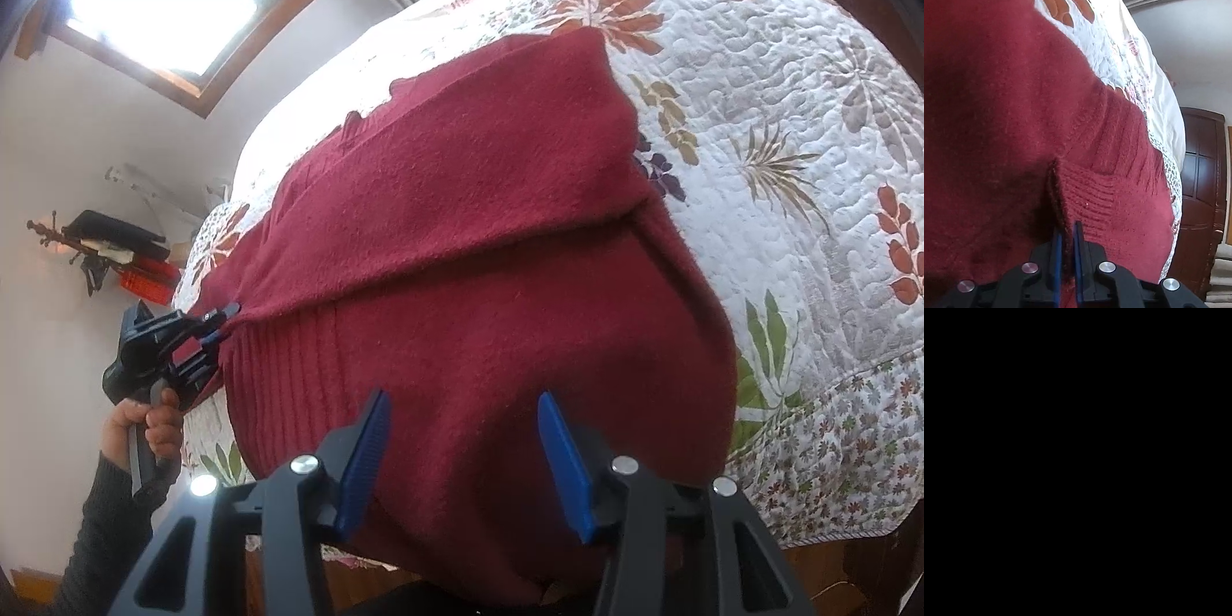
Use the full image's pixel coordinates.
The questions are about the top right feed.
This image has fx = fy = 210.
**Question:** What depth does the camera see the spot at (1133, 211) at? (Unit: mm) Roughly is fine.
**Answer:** 190 mm

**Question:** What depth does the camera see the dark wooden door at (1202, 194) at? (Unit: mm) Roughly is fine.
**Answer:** 1198 mm

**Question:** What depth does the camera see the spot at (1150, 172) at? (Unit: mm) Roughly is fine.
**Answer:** 264 mm

